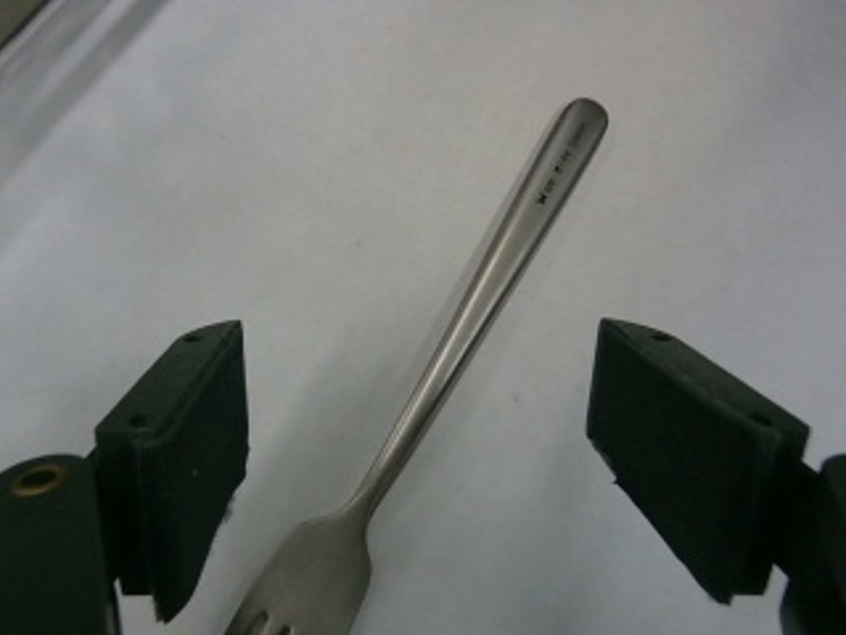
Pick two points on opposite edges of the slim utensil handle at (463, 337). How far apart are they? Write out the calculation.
Actual span: about 12.9 cm
Edge pixels: (365, 516), (593, 101)
Span in the image = sqrt((593 - 365)^2 + (516 - 101)^2) = 474 px
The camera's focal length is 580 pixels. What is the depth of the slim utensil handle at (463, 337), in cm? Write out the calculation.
Distance from the camera = focal length * actual span / span in the image = 580 * 12.9 / 474 = 15.8 cm
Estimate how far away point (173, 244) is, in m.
0.147
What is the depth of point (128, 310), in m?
0.142
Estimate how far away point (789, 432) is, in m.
0.065
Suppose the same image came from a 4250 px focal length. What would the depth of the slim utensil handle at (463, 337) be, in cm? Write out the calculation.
Distance from the camera = focal length * actual span / span in the image = 4250 * 12.9 / 474 = 115.7 cm
